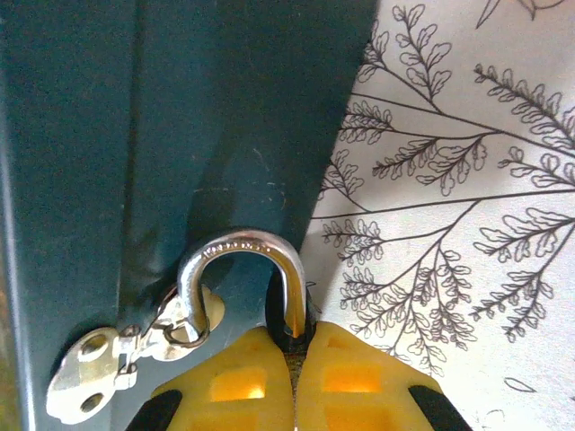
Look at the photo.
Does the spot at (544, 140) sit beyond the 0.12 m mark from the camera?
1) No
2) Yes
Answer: 1)
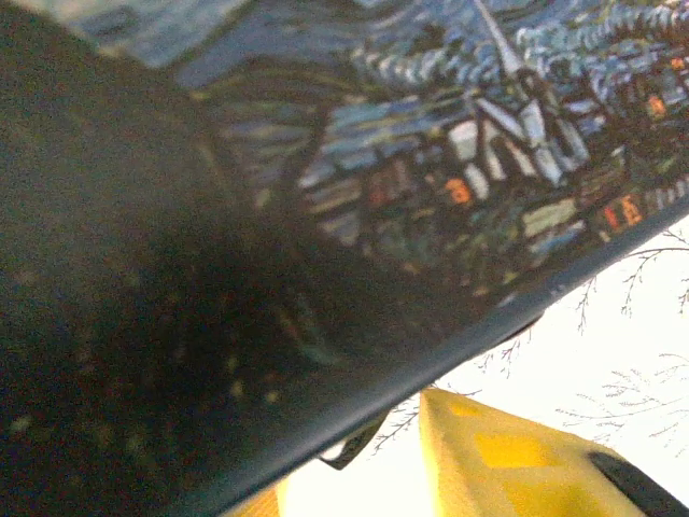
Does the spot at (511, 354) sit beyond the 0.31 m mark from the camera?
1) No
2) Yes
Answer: 1)
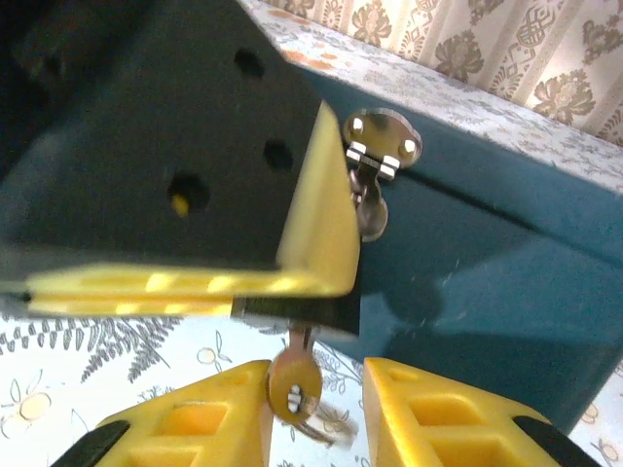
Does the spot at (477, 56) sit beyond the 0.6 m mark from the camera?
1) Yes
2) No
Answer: 2)
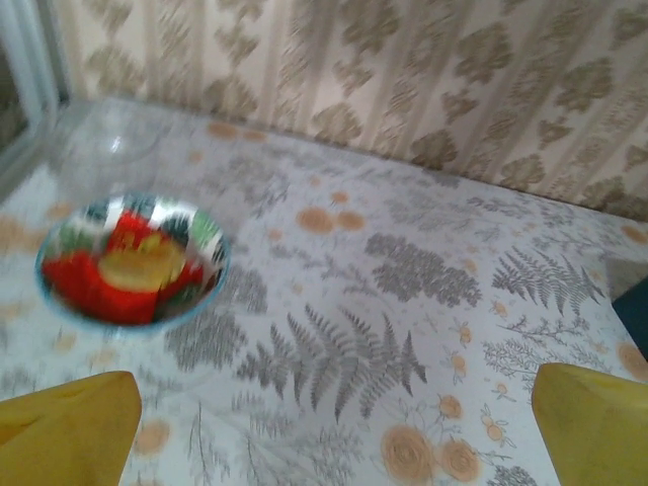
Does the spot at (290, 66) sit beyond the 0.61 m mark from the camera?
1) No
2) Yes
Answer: 1)
